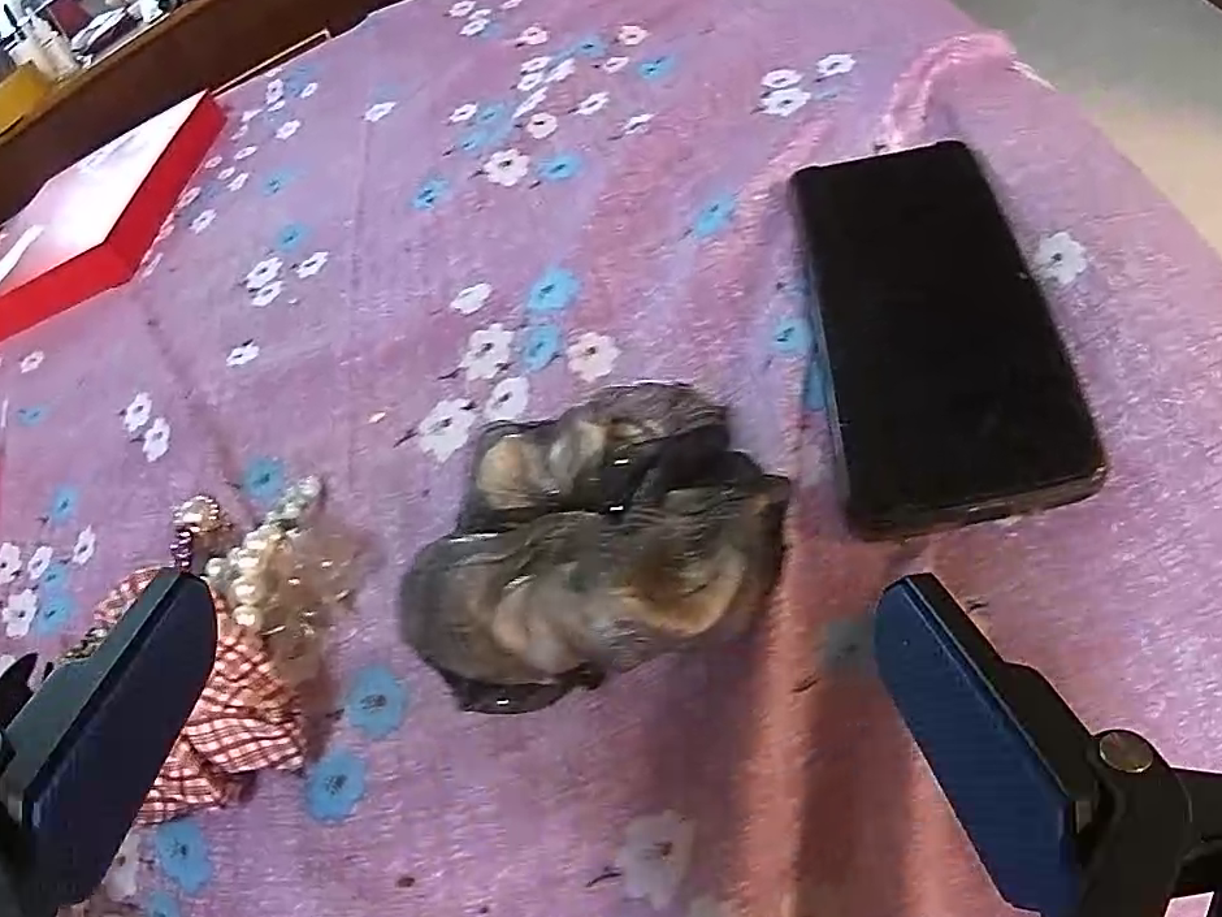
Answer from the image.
If someone pokes the right side of the grey-brown scrunchie from the camera's perspective, does it slide closer or farther with respect to the black phone? farther
Which is horizontally closer to the image's right edge, the grey-brown scrunchie or the black phone? the black phone
